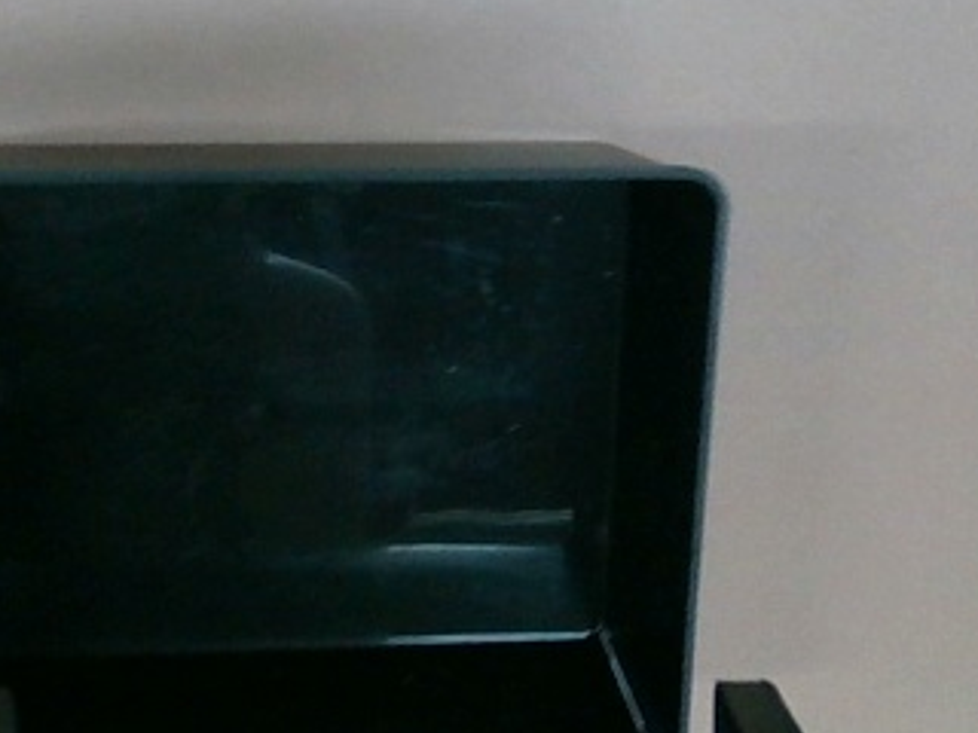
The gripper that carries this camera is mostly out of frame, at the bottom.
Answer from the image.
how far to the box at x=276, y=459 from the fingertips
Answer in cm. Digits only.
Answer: 31.3
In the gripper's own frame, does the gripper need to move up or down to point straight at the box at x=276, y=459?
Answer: down
